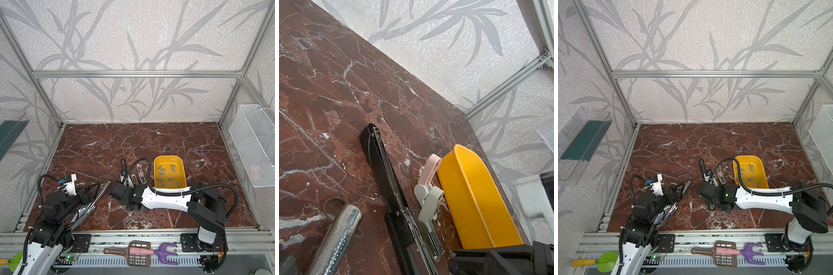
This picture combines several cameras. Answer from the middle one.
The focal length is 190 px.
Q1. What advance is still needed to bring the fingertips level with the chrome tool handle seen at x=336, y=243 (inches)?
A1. 2.6 inches

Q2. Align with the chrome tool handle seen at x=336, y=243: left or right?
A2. left

